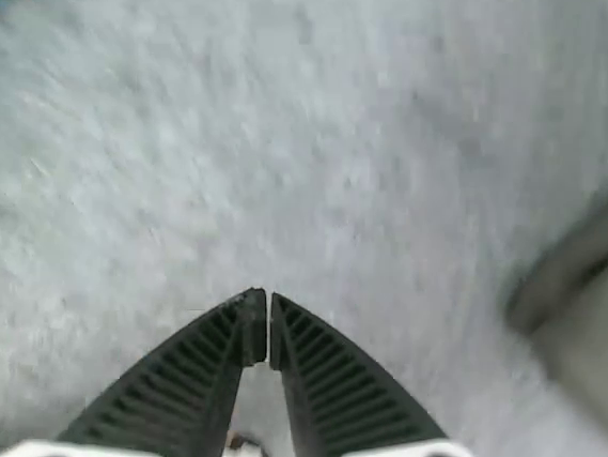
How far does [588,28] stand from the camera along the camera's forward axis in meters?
0.192

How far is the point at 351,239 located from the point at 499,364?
104 mm

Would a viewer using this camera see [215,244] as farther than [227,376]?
Yes

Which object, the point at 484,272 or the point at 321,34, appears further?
the point at 484,272

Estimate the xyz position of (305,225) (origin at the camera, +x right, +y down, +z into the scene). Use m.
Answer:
(0.000, -0.001, 0.218)

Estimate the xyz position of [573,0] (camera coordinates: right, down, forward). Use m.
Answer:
(0.105, -0.089, 0.188)

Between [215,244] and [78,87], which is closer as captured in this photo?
[78,87]

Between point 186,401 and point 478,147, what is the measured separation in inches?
6.54

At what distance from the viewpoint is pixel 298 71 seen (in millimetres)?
195

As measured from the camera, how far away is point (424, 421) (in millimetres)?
87

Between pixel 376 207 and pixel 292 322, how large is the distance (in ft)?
0.343

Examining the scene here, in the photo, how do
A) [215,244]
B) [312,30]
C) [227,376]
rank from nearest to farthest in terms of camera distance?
[227,376], [312,30], [215,244]

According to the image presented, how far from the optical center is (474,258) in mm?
226

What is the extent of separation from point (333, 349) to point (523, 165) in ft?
0.477

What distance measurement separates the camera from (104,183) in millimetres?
209

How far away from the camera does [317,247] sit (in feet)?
0.728

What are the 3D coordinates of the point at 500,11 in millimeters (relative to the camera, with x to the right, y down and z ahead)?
(77, -85, 189)

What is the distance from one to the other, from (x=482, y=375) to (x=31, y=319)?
8.83 inches

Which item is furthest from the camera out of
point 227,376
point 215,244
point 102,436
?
point 215,244

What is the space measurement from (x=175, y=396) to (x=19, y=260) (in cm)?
16.6

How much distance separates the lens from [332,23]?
189mm

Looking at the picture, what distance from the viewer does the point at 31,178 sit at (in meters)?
0.207

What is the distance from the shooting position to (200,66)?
193mm
